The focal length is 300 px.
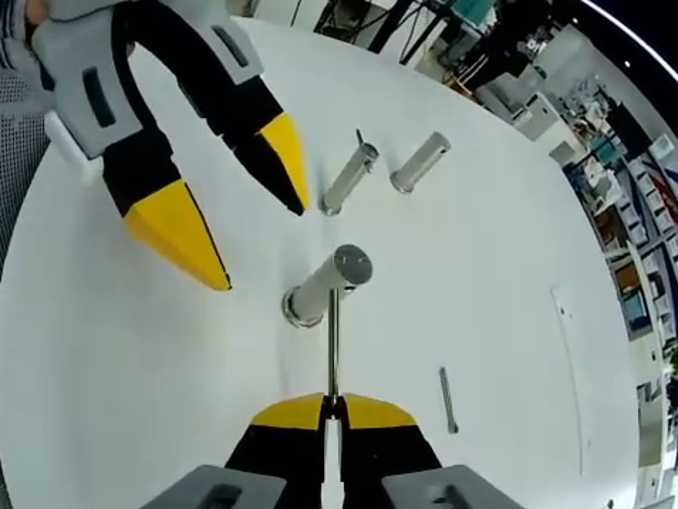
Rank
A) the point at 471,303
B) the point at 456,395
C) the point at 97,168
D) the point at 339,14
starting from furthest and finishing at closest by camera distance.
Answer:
the point at 339,14, the point at 471,303, the point at 456,395, the point at 97,168

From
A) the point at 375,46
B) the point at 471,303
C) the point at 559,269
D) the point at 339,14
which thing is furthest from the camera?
the point at 339,14

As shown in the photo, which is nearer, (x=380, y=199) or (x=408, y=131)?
(x=380, y=199)

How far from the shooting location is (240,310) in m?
0.16

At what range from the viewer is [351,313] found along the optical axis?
0.19 meters

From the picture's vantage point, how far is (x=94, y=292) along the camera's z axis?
0.404 feet

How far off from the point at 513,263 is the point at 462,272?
0.11 m

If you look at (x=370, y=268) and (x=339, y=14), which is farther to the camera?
(x=339, y=14)

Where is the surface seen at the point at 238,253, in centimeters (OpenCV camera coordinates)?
(-6.1, -0.1, 17.5)

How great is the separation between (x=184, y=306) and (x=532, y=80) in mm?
3712

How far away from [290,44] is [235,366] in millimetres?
399

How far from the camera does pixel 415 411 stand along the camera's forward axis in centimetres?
17.7

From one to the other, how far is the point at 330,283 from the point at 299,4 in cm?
183.2

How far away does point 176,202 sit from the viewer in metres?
0.09

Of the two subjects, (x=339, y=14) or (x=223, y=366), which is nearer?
(x=223, y=366)

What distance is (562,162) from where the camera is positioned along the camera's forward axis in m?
2.83

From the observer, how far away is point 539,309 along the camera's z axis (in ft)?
1.01

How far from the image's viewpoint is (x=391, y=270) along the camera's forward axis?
222mm

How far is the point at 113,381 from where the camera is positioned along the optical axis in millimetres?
109

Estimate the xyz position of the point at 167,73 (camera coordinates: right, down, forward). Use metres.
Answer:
(-0.164, -0.181, 0.220)

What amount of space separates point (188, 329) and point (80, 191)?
122 mm

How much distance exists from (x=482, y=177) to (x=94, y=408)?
0.47m

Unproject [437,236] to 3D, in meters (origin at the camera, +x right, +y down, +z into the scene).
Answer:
(0.090, -0.017, 0.267)
